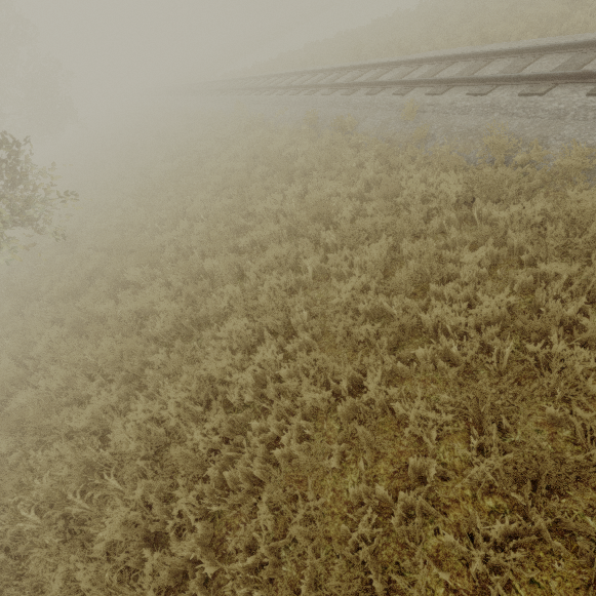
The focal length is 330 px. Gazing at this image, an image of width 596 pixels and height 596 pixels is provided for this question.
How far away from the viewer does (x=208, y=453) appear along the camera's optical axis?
434 cm

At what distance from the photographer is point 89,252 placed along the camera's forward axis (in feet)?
34.8

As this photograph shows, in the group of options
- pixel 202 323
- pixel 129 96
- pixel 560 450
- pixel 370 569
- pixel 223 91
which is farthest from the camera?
pixel 129 96

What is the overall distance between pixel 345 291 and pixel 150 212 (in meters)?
8.82

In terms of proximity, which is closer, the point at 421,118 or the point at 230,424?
the point at 230,424

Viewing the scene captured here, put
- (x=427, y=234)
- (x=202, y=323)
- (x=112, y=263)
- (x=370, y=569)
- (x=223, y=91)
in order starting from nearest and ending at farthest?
(x=370, y=569)
(x=427, y=234)
(x=202, y=323)
(x=112, y=263)
(x=223, y=91)

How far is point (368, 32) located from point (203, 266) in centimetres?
1953

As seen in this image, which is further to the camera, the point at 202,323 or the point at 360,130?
the point at 360,130

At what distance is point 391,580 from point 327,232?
515cm

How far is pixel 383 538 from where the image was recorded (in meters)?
3.18

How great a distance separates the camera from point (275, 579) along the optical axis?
3276mm

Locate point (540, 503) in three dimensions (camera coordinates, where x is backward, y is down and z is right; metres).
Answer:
(-2.94, 1.81, 2.14)

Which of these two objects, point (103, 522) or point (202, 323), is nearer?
point (103, 522)

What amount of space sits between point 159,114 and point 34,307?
77.5 feet

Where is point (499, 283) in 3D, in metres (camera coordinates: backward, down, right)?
(-4.26, -0.19, 2.62)

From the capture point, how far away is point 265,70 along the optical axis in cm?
2270

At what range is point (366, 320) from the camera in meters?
4.95

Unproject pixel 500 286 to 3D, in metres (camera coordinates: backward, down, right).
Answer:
(-4.14, -0.15, 2.57)

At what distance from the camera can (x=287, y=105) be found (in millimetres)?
13363

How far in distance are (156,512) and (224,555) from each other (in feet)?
2.97

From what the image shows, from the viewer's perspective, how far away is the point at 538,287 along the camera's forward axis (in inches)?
151

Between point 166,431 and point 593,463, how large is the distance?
4976 millimetres

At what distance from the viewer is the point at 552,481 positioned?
288 cm
